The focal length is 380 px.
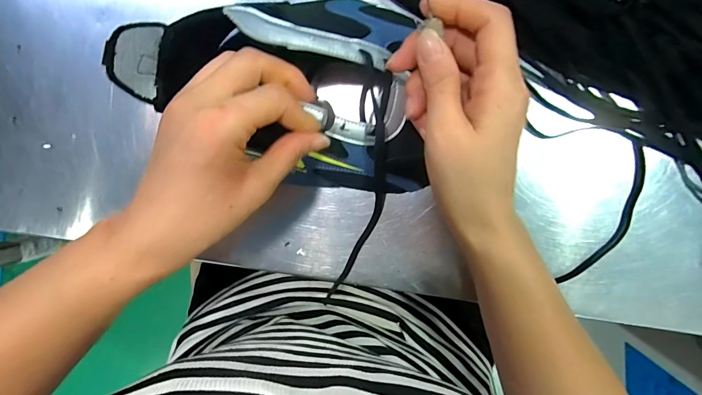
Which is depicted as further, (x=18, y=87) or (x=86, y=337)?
(x=18, y=87)

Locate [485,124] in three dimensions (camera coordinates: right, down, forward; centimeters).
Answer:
(7.1, -3.9, 20.2)

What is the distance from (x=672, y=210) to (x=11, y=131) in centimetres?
56.4

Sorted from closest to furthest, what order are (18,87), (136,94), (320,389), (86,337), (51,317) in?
(320,389), (51,317), (86,337), (136,94), (18,87)

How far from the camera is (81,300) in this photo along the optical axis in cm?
20.9

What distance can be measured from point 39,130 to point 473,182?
0.37 meters

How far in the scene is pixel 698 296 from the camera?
0.997 feet

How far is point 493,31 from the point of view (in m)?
0.20

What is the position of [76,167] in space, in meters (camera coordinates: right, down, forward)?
(-0.244, -0.027, 0.341)

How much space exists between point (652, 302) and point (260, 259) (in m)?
0.36

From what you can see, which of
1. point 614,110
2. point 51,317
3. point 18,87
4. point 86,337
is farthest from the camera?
point 18,87

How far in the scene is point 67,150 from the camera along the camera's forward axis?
1.108 feet

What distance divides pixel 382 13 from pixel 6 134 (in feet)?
1.14

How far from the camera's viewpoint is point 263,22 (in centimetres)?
23.2

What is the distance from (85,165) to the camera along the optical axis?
1.117ft

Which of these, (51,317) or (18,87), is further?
(18,87)

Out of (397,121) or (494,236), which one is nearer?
(494,236)

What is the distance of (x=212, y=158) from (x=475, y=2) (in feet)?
0.53

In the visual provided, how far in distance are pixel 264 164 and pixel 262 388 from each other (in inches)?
4.66

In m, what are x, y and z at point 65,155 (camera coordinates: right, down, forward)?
(-0.252, -0.037, 0.339)

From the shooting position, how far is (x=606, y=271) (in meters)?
0.35

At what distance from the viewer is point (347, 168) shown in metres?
0.29

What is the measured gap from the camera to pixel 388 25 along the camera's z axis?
10.80 inches
